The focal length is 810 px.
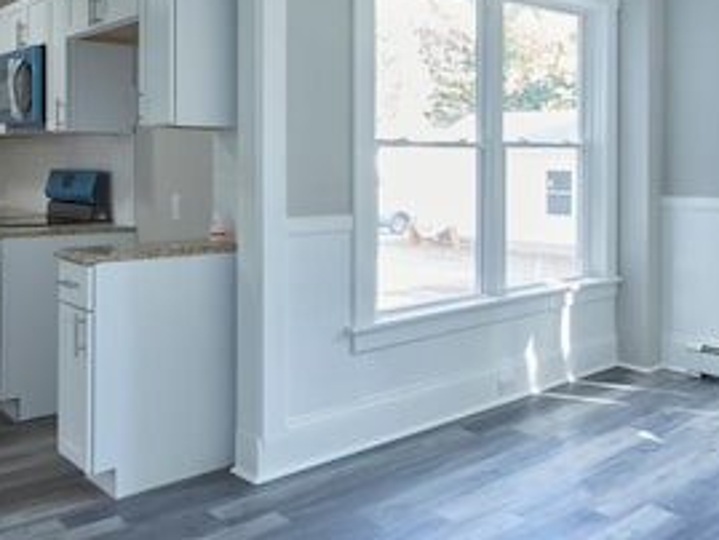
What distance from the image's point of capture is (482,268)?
14.2ft

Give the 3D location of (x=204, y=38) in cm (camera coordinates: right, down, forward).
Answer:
(-63, -99, 348)

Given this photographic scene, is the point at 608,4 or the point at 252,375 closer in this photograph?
the point at 252,375

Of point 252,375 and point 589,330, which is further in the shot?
point 589,330

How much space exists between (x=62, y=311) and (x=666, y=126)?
133 inches

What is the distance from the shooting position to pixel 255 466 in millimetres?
3548

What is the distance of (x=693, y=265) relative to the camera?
4621 mm

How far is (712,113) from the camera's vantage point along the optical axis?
173 inches

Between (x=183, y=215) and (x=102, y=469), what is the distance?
1.28 metres

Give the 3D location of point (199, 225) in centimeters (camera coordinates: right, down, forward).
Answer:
(-76, -24, 419)

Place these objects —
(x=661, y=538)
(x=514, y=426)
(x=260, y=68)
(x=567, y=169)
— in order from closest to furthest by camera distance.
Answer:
(x=661, y=538) → (x=260, y=68) → (x=514, y=426) → (x=567, y=169)

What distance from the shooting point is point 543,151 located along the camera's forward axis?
14.9 ft

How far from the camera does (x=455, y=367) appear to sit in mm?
4167

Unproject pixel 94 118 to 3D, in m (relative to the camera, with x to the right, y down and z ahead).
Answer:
(-1.43, -0.86, 4.74)

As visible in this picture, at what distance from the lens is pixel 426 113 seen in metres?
4.00

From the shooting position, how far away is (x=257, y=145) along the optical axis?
3.37 meters

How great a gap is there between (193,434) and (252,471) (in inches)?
11.7

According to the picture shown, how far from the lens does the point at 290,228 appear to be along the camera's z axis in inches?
138

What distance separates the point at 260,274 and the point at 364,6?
4.13 feet

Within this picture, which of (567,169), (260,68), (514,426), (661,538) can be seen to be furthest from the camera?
(567,169)

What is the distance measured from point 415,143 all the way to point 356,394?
1.22 m

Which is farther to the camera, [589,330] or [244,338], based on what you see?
[589,330]

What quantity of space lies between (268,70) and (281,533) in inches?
68.6
